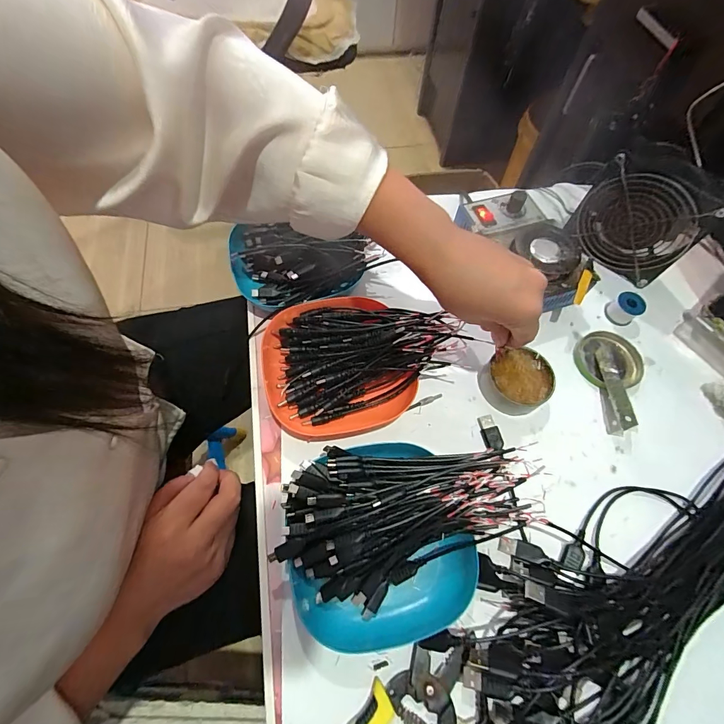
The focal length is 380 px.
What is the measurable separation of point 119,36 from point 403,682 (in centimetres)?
44.7

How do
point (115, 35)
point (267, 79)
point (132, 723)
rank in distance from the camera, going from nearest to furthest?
point (115, 35) → point (267, 79) → point (132, 723)

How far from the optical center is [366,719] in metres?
0.256

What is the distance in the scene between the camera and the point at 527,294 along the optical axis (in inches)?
10.83

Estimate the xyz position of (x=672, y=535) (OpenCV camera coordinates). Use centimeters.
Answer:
(26.7, 14.9, 32.3)

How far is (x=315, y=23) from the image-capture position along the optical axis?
72.1cm

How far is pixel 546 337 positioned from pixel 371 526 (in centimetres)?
28.2

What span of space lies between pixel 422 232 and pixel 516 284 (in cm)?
7.9

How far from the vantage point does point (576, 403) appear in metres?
0.380

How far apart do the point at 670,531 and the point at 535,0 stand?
3.295ft

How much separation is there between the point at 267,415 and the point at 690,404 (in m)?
0.429

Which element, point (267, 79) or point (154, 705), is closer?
point (267, 79)

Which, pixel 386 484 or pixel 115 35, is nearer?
pixel 115 35

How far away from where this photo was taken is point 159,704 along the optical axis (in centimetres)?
43.9

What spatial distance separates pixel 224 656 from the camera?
0.678 m

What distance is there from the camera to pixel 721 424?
37.8cm

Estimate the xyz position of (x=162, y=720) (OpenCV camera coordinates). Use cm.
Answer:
(-22.7, 40.8, 42.7)

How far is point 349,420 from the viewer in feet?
1.159

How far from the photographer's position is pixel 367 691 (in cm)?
26.6

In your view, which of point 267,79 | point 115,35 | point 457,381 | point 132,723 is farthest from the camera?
point 132,723

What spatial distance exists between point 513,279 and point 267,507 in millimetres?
273

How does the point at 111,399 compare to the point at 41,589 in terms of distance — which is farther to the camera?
the point at 111,399

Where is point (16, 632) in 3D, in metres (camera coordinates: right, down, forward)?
(-0.177, 0.139, 0.193)
